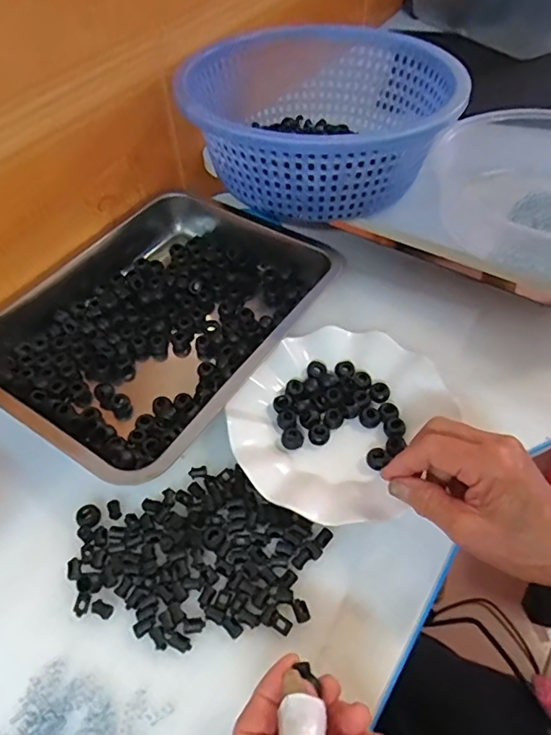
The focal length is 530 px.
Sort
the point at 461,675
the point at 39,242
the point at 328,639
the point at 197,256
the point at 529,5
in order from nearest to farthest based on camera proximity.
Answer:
the point at 328,639 < the point at 461,675 < the point at 39,242 < the point at 197,256 < the point at 529,5

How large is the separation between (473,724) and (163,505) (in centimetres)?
28.9

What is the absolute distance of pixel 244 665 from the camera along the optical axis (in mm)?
345

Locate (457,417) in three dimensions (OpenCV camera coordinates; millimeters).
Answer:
(149, 41, 435)

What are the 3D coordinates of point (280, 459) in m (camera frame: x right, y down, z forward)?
(0.004, 0.075, 0.432)

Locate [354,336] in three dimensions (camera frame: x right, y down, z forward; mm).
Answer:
(74, -29, 495)

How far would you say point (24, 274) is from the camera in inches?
19.95

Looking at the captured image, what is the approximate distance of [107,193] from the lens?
21.82 inches

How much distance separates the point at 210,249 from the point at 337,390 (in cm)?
24.2

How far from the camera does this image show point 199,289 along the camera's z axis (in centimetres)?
55.8

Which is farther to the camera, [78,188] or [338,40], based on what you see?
[338,40]

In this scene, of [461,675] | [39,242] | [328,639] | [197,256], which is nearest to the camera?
[328,639]

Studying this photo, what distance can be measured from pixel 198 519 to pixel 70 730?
0.485 feet

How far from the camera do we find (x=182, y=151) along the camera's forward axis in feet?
2.056

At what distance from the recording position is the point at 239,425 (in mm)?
438

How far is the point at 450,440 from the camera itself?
340 millimetres

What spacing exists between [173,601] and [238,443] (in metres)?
0.124

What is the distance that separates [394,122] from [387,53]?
0.240 ft

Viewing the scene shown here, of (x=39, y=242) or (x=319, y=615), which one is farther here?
(x=39, y=242)

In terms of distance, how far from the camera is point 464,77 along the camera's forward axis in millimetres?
517

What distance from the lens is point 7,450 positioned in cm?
44.4

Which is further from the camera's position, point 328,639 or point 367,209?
point 367,209

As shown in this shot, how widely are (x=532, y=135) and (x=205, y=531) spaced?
574mm
